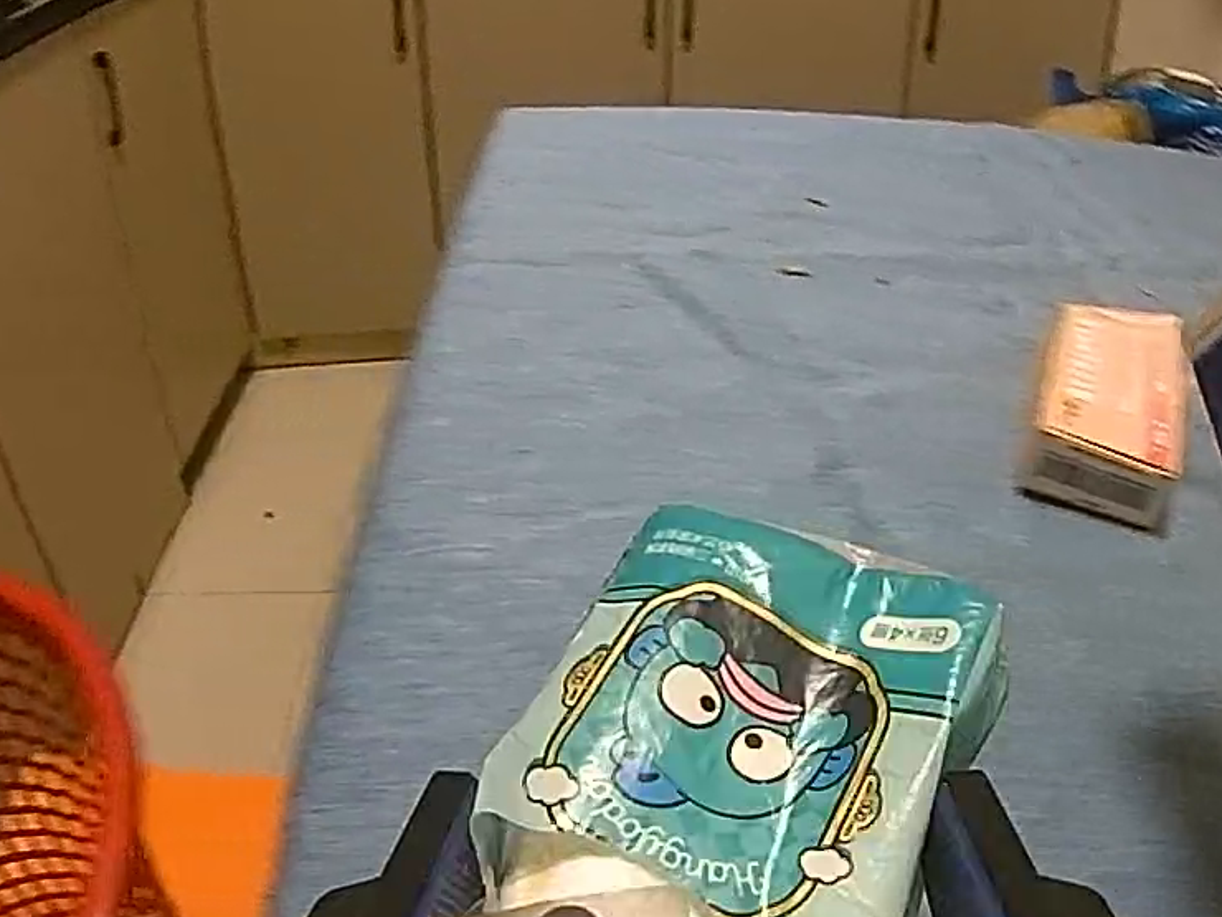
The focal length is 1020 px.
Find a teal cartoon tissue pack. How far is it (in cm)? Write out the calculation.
Pixel: (750, 726)
Opposite edges: (483, 763), (908, 915)
Span in the image = sqrt((908 - 483)**2 + (915 - 763)**2) = 451 px
Actual span ~ 5.3 cm
Distance = focal length * actual span / span in the image = 1020 * 5.3 / 451 = 12.0 cm
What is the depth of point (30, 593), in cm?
24.4
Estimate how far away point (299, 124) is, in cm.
141.6
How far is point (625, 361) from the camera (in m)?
0.36
